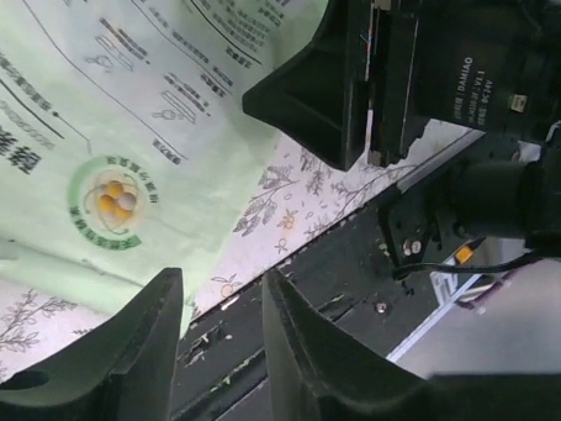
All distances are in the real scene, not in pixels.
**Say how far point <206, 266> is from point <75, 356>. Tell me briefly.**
Straight-line distance, point <206, 266> to point <75, 356>: 235 mm.

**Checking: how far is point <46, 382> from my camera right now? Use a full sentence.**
From the lens, point <46, 382> is about 69 mm away.

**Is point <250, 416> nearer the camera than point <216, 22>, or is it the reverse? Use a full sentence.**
Of point <216, 22> and point <250, 416>, the one nearer the lens is point <216, 22>.

